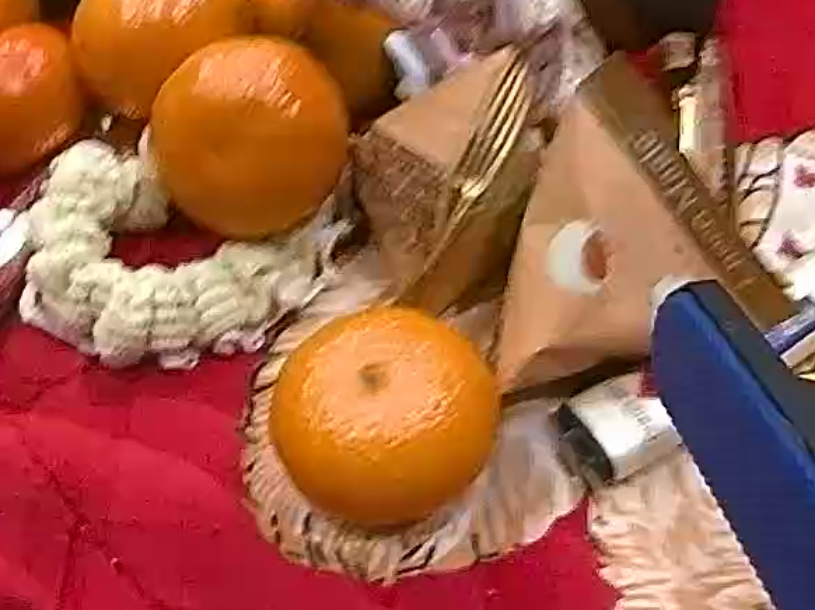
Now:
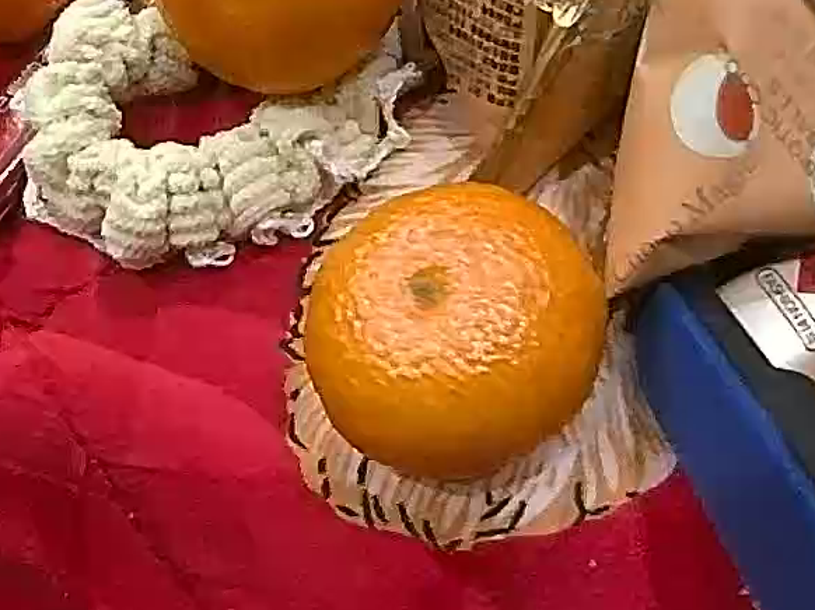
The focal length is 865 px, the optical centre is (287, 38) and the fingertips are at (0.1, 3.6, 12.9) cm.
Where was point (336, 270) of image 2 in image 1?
[300, 364]
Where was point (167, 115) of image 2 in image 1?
[141, 245]
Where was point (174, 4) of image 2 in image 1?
[170, 159]
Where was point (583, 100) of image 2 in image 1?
[477, 255]
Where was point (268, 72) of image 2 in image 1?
[239, 218]
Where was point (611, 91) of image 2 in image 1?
[500, 247]
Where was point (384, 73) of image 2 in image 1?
[323, 226]
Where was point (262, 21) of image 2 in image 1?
[241, 179]
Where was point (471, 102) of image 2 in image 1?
[390, 252]
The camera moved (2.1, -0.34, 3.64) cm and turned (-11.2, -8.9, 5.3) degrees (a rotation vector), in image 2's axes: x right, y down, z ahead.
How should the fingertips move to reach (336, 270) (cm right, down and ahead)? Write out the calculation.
In image 1: (300, 364)
Lens distortion: large, but it has little effect on this depth
Corrected for the turn = (300, 364) rotated by (11.2, 8.9, -5.3) degrees = (453, 177)
Shift in x = 453 - 336 = 117 px
Pixels from centre = 453 - 287 = 166 px
Depth = (focal length · move right - pixels from centre · move ahead) / shift = (865 · 2.1 - 166 · 3.64) / 117 = (1816.5 - 604.24) / 117 = 1212.26 / 117 = 10.4 cm
Right of the camera = (x - centre x) · depth / focal length = (336 - 287) · 10.4 / 865 = 0.6 cm
Down from the camera = (y - centre y) · depth / focal length = (270 - 38) · 10.4 / 865 = 2.8 cm
From the fingertips = (right, down, depth) - fingertips = (0.6, 2.8, 10.4) - (0.1, 3.6, 12.9) = (0.5, -0.8, -2.5) cm
Is that point where the fingertips would close? maybe
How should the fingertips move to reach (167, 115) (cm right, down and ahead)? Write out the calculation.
In image 1: (141, 245)
Lens distortion: small
Corrected for the turn = (141, 245) rotated by (11.2, 8.9, -5.3) degrees = (290, 76)
Shift in x = 290 - 167 = 123 px
Pixels from centre = 290 - 287 = 3 px
Depth = (focal length · move right - pixels from centre · move ahead) / shift = (865 · 2.1 - 3 · 3.64) / 123 = (1816.5 - 10.92) / 123 = 1805.58 / 123 = 14.7 cm
Right of the camera = (x - centre x) · depth / focal length = (167 - 287) · 14.7 / 865 = -2.0 cm
Down from the camera = (y - centre y) · depth / focal length = (115 - 38) · 14.7 / 865 = 1.3 cm
From the fingertips = (right, down, depth) - fingertips = (-2.0, 1.3, 14.7) - (0.1, 3.6, 12.9) = (-2.1, -2.3, 1.8) cm
Is that point where the fingertips would close? no
